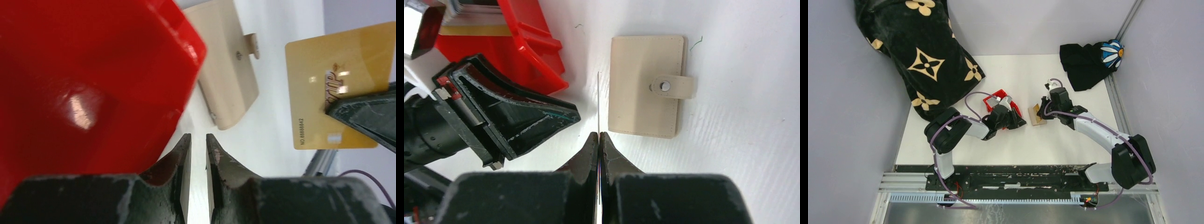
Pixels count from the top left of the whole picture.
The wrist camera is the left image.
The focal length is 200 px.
Is the target, the red bin near [84, 79], left or right of where the fingers are? Answer in a sentence.
Relative to the gripper, the red bin near [84, 79] is on the left.
In which lateral direction, left or right, does the thin gold credit card near [327, 79] sit relative to the gripper? Answer in a sentence.
Compared with the jaws, the thin gold credit card near [327, 79] is off to the right.
Tell me how far into the scene the thin gold credit card near [327, 79] sits, measured from the camera. Answer in a sentence.
The thin gold credit card near [327, 79] lies at roughly 13 cm from the camera.
